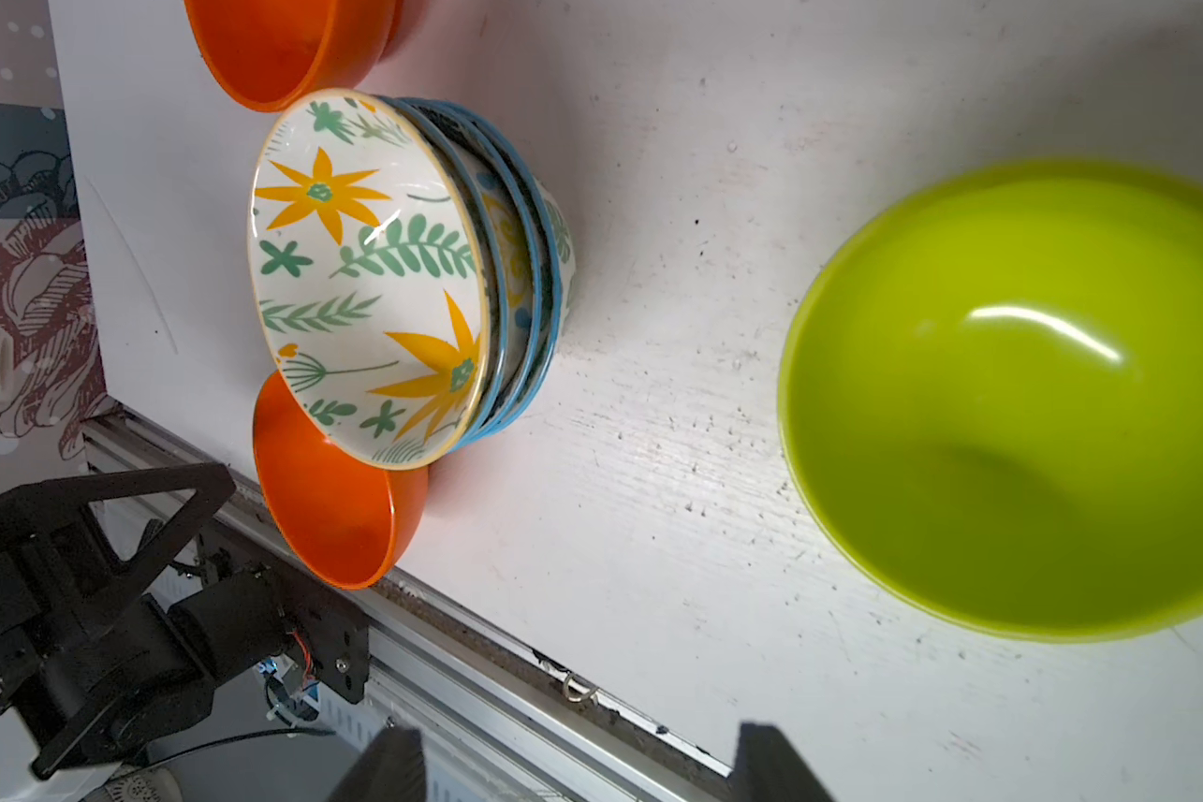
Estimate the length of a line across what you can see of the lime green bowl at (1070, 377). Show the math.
Physical span ≈ 10.6 cm
Edge pixels: (1067, 162), (1067, 639)
Span in pixels = 639 − 162 = 477 px
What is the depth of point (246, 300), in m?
0.41
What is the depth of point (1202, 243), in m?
0.14
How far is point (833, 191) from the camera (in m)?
0.21
